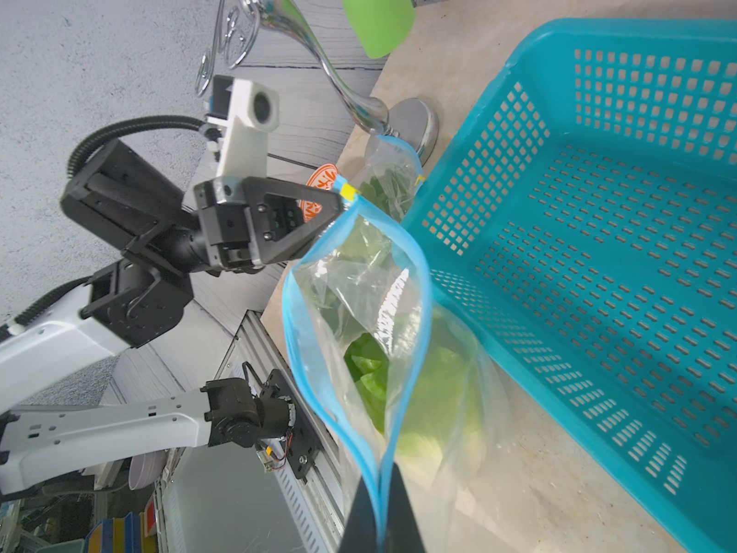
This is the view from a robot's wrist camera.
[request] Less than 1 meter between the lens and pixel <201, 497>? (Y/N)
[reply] Y
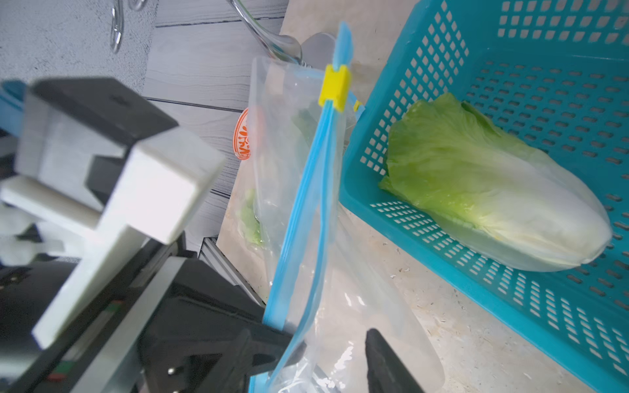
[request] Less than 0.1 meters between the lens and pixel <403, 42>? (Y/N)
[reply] N
